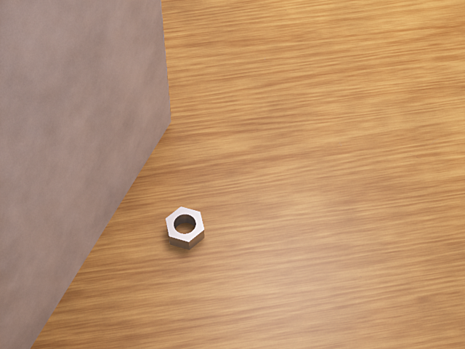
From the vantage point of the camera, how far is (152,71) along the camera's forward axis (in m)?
0.691

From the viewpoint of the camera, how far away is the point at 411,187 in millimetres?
756

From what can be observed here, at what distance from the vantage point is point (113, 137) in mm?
665

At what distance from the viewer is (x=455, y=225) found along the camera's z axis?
0.735 m

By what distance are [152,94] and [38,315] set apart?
21.9cm

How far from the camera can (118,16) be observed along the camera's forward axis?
0.583 m

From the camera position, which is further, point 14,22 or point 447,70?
point 447,70

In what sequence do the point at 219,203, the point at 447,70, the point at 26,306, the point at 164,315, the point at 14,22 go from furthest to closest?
the point at 447,70 → the point at 219,203 → the point at 164,315 → the point at 26,306 → the point at 14,22

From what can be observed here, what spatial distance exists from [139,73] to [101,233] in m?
0.159

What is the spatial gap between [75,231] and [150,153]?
5.38 inches

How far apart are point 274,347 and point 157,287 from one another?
4.57 inches

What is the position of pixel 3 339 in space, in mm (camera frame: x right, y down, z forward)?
(-177, 127, 607)

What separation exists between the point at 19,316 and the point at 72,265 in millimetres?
79

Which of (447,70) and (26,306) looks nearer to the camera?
(26,306)

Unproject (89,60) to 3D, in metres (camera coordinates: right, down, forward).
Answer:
(-0.103, -0.082, 0.565)

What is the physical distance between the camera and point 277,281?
703mm

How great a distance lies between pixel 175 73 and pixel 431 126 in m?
0.270

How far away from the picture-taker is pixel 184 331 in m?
0.676

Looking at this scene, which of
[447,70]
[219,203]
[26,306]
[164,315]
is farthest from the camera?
[447,70]

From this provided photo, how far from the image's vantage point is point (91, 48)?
562mm

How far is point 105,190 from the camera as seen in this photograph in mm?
694

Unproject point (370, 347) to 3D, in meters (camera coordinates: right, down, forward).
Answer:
(0.118, 0.148, 0.671)
